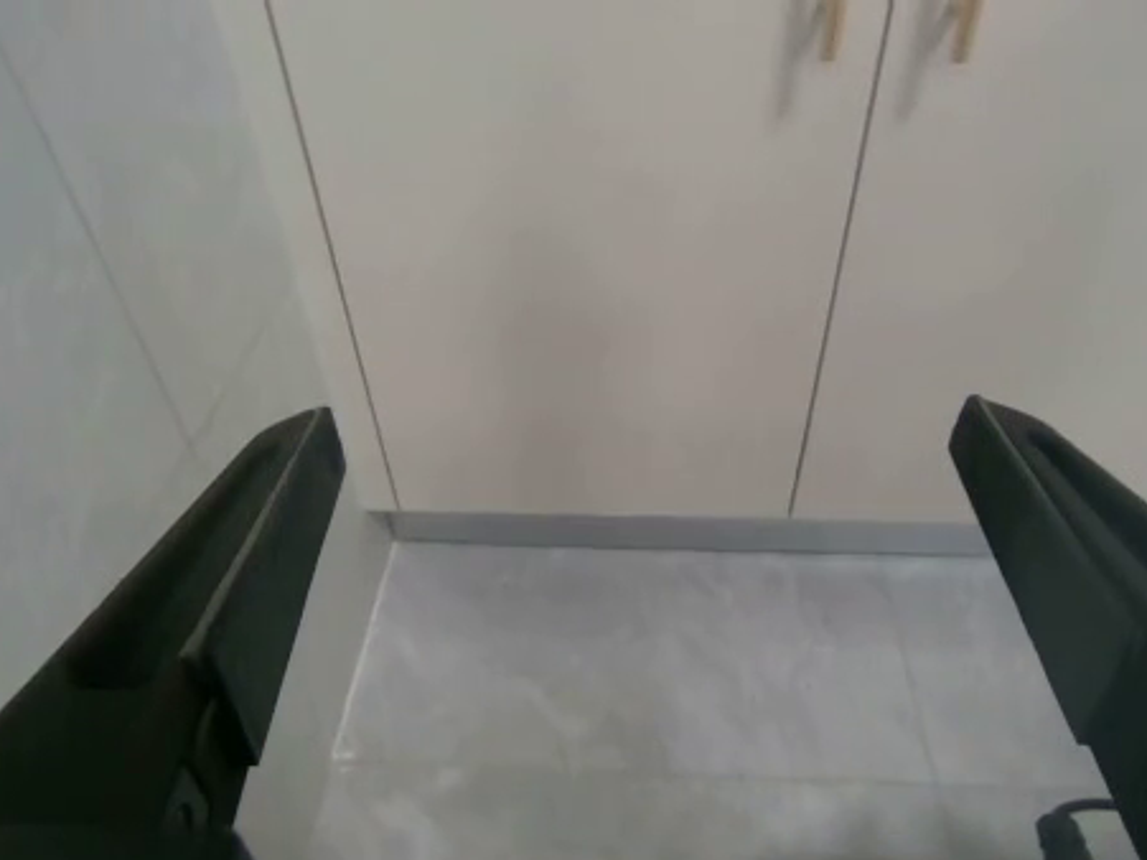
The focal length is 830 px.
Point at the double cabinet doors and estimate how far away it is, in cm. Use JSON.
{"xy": [621, 230], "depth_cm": 59.5}
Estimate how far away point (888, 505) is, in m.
0.789
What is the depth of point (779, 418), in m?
0.716
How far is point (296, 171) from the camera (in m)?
0.569
